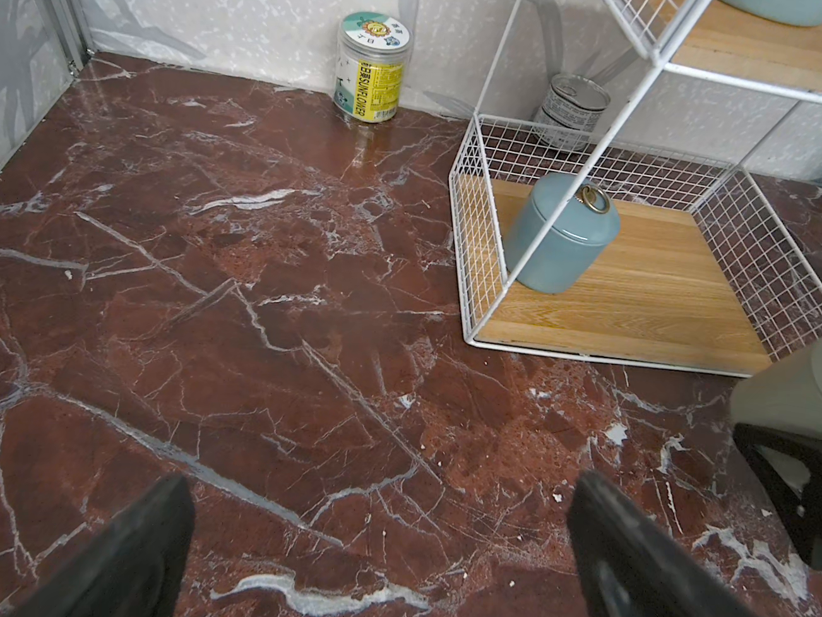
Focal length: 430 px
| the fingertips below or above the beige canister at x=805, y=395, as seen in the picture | below |
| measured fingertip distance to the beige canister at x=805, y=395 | 30.3 cm |
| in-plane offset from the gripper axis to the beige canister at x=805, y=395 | 25.6 cm to the right; 9.7 cm down |
